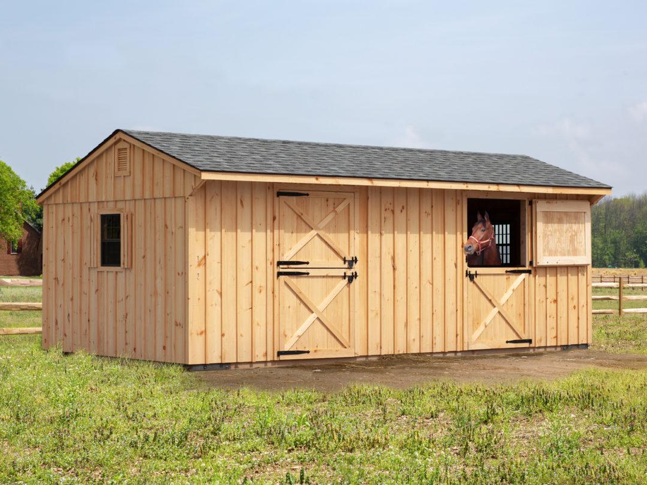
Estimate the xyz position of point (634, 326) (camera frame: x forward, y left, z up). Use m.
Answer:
(17.43, -7.32, -1.98)

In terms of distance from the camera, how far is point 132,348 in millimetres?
11539

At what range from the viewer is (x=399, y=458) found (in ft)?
19.1

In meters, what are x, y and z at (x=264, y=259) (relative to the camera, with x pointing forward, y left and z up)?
(11.30, 0.91, -0.26)

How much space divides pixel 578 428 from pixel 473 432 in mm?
1053

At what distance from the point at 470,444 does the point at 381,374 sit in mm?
4087

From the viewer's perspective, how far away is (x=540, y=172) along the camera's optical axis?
14.3m

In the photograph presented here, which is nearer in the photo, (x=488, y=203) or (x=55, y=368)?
(x=55, y=368)

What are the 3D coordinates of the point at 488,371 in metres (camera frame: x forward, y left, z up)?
(10.94, -2.45, -1.92)

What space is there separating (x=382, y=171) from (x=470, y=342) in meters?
3.43

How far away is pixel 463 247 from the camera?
1289cm

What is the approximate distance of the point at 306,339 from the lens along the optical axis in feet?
37.9

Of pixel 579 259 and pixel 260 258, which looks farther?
pixel 579 259

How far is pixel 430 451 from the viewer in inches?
243

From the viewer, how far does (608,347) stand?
13955mm

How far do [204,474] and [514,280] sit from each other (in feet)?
29.5

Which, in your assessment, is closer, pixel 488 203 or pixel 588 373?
pixel 588 373

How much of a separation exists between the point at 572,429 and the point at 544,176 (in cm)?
798

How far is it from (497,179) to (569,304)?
9.63 ft

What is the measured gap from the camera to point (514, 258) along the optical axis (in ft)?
48.5

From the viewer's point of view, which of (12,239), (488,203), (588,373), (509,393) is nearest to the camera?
(509,393)

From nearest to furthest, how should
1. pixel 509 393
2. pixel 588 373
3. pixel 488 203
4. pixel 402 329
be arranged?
1. pixel 509 393
2. pixel 588 373
3. pixel 402 329
4. pixel 488 203

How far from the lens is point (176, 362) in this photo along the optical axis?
10.9m
